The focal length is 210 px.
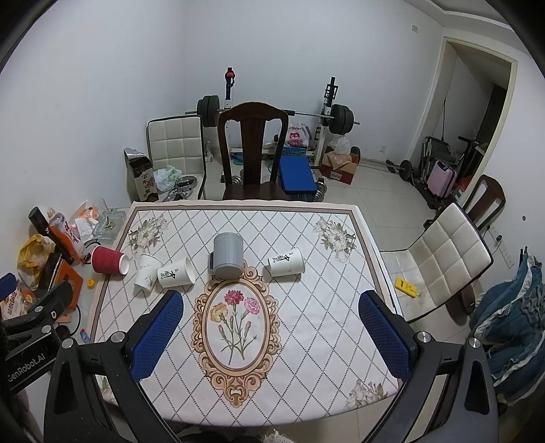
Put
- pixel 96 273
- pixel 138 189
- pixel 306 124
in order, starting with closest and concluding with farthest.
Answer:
1. pixel 96 273
2. pixel 138 189
3. pixel 306 124

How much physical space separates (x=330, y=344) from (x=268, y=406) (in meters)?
0.212

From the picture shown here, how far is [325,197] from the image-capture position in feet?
6.491

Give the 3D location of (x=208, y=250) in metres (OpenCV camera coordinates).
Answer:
(-0.184, 0.056, 0.604)

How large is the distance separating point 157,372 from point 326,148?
2.346m

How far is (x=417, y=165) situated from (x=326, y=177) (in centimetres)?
166.7

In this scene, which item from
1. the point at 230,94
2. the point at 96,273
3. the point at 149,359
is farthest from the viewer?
the point at 230,94

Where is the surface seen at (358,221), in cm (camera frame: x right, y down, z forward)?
(32.8, -3.7, 74.1)

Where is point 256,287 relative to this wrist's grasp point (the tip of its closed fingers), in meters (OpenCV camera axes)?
(-0.038, 0.111, 0.410)

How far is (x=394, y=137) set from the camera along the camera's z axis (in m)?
2.249

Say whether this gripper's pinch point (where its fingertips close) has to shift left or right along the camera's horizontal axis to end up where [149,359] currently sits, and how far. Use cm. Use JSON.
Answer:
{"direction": "left", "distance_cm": 5.4}

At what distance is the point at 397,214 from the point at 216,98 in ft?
7.047

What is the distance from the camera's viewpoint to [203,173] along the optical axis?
1.373 m

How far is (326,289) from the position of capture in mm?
549

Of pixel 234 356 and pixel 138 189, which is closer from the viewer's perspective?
pixel 234 356

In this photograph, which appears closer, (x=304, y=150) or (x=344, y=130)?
(x=344, y=130)

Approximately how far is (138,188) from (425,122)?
322.2cm

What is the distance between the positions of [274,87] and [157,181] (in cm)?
146.7

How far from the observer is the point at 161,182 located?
3.787ft

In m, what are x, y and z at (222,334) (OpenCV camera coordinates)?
(-0.115, 0.243, 0.445)

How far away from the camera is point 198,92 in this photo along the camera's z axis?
166.0 cm

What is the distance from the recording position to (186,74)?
4.884ft

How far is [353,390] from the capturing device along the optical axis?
36.2cm

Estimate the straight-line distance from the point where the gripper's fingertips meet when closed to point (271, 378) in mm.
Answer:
386

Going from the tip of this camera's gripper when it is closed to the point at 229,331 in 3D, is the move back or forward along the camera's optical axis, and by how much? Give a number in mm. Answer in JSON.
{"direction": "forward", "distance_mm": 324}

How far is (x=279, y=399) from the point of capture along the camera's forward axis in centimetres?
35.2

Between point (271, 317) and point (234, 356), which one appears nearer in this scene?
point (234, 356)
